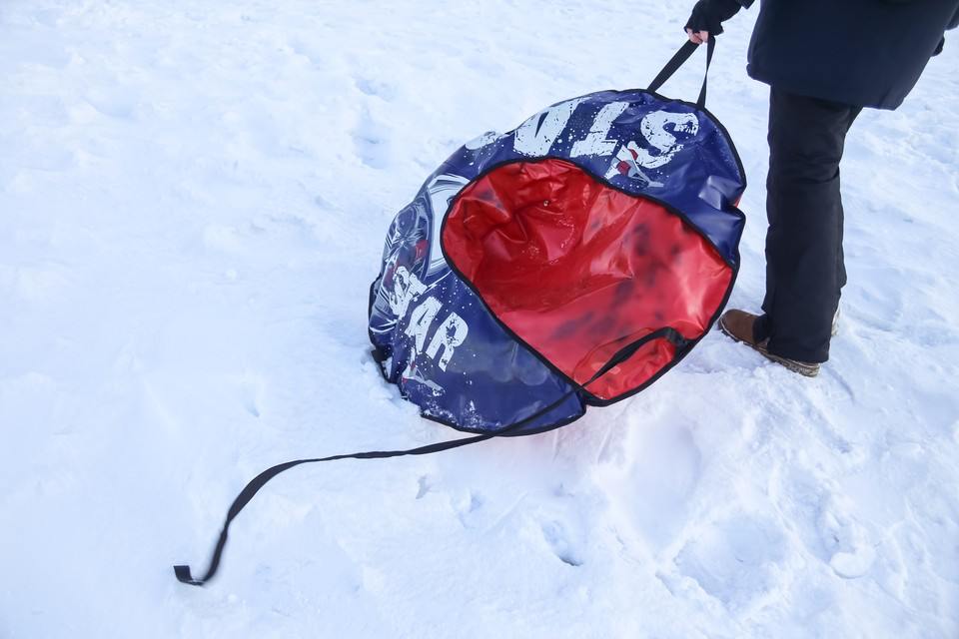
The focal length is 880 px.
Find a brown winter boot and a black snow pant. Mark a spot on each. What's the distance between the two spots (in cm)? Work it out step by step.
Brown winter boot: pixel (744, 335), depth ≈ 218.2 cm
Black snow pant: pixel (803, 224), depth ≈ 200.2 cm
Offset in the image plane ≈ 26.9 cm
Depth offset = 218.2 − 200.2 = 18.0 cm
Distance = √(offset in the image plane² + depth offset²) = √(26.9² + 18.0²) = 32.4 cm
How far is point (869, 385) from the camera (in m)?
2.073
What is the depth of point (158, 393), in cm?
192.4
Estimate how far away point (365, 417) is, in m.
1.945
